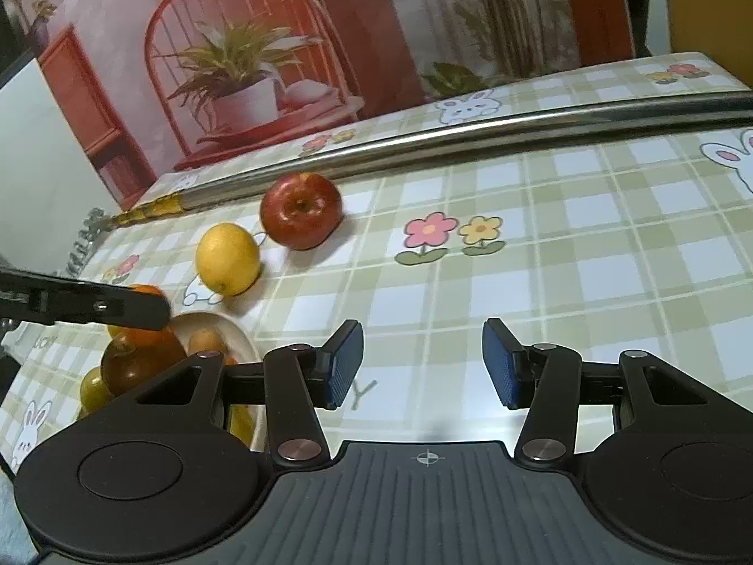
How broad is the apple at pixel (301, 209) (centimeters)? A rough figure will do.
Looks like 7 cm.

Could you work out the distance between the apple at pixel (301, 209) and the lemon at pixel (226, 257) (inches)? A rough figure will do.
3 in or so.

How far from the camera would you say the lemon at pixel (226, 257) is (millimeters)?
The depth is 290 mm.

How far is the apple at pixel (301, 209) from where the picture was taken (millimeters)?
It's 313 mm away.

